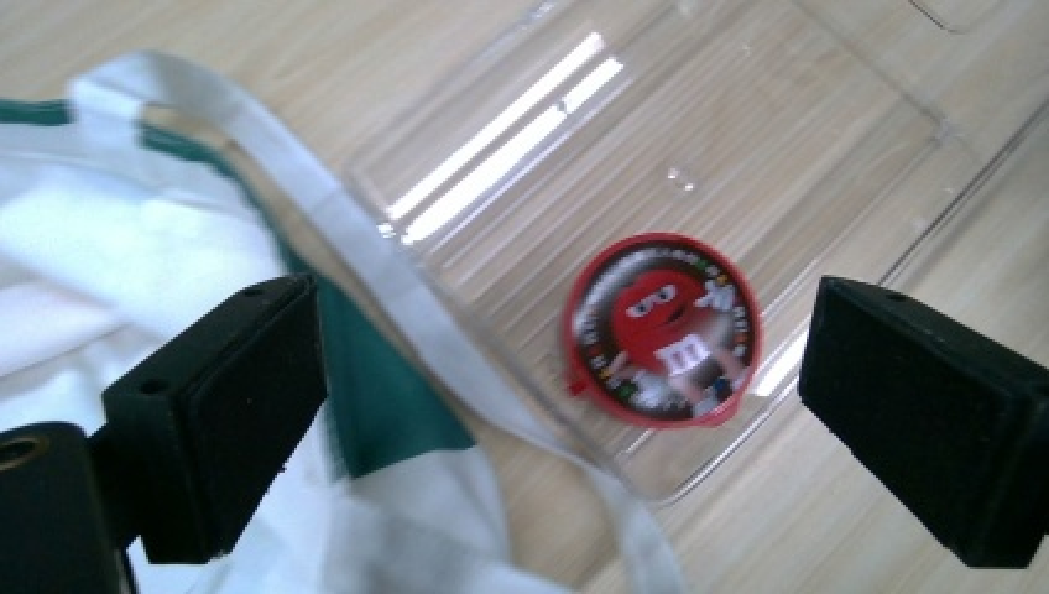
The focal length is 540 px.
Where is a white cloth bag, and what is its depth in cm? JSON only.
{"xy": [110, 236], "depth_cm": 20.9}
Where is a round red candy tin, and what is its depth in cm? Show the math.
Pixel: (661, 330)
Edge pixels: (573, 288), (751, 376)
Size in pixels = sqrt((751 - 573)^2 + (376 - 288)^2) = 199 px
Actual size ≈ 6.3 cm
Distance = focal length * actual size / size in pixels = 540 * 6.3 / 199 = 17.1 cm
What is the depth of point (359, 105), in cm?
27.5
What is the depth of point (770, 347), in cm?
25.4
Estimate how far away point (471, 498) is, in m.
0.219
